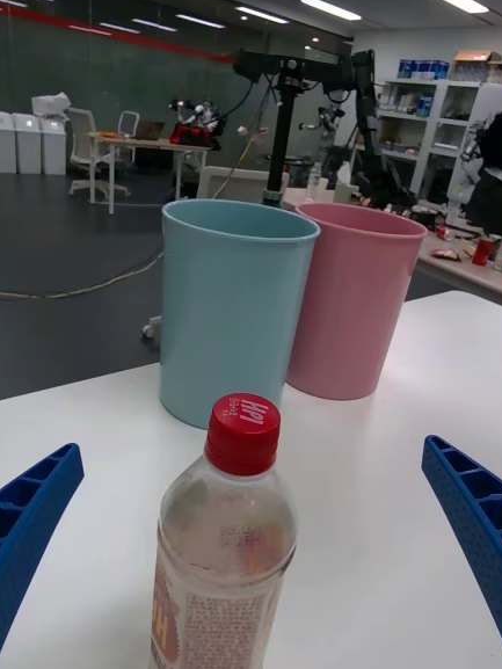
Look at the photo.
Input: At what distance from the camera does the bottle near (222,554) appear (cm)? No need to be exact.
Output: 19 cm
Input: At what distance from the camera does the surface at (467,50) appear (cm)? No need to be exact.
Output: 650 cm
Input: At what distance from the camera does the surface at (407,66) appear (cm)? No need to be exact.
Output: 698 cm
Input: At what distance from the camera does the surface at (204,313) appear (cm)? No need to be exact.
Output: 44 cm
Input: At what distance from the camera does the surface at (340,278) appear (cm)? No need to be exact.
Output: 51 cm
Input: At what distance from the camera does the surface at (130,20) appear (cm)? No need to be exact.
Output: 616 cm
